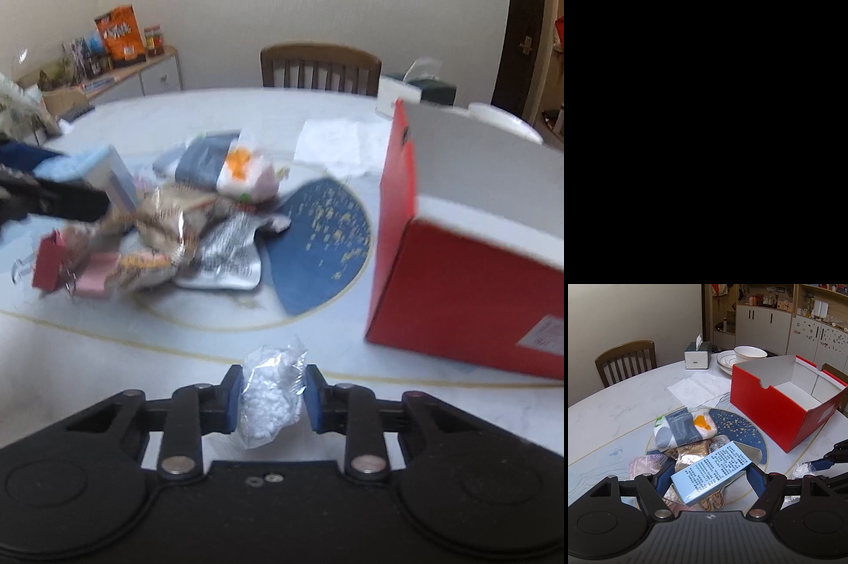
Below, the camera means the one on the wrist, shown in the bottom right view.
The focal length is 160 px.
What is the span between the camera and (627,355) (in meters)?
1.01

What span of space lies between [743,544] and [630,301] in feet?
4.21

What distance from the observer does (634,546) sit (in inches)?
1.49

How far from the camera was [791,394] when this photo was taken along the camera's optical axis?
0.46m

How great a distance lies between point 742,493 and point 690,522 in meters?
0.22

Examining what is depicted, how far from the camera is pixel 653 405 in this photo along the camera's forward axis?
16.76 inches

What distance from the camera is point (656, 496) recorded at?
7.3 cm

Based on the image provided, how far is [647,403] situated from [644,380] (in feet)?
0.50

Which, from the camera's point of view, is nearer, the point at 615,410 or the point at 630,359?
the point at 615,410

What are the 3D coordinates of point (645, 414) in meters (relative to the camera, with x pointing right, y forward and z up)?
(-0.162, 0.398, 0.024)

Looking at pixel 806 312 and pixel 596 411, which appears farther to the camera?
pixel 806 312

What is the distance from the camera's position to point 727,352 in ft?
1.91

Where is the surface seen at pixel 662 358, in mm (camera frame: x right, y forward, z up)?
(-379, 1216, 537)

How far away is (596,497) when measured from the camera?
6.0 centimetres

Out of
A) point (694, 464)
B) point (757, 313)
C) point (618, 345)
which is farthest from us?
point (757, 313)

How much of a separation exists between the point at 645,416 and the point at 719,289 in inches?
119.92

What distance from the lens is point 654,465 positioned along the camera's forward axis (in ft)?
0.78

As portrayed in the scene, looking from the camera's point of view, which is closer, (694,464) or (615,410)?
(694,464)

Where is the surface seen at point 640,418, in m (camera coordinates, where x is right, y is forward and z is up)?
(-0.173, 0.389, 0.015)

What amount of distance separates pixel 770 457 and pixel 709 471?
8.05 inches

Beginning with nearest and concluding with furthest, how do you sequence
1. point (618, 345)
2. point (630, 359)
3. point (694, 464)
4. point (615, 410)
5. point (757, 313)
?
point (694, 464)
point (615, 410)
point (618, 345)
point (630, 359)
point (757, 313)

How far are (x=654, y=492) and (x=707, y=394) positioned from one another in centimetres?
39.4

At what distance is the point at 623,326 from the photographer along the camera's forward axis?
872 millimetres
